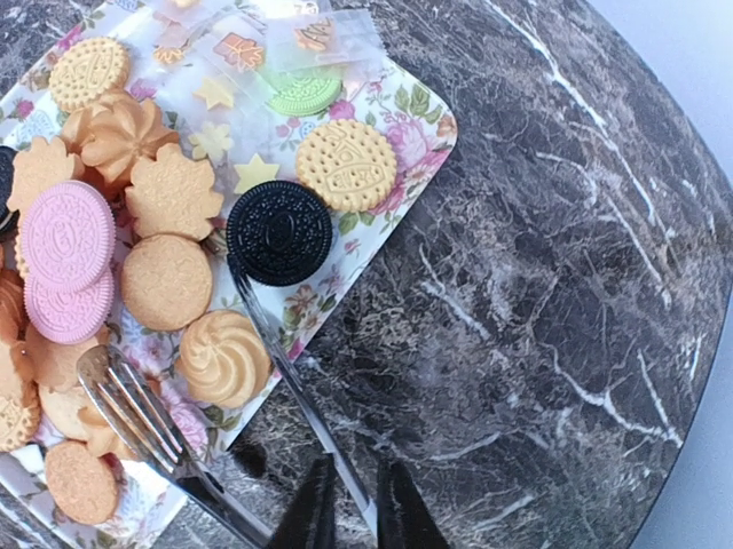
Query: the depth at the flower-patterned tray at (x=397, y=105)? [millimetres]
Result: 192mm
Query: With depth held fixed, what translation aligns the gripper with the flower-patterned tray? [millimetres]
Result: Right: 21mm, then up: 84mm
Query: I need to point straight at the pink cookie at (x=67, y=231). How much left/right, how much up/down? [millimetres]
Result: Left: 113mm, then up: 49mm
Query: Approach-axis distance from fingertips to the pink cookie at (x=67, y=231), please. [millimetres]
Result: 57mm
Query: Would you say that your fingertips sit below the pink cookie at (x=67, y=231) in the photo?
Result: Yes
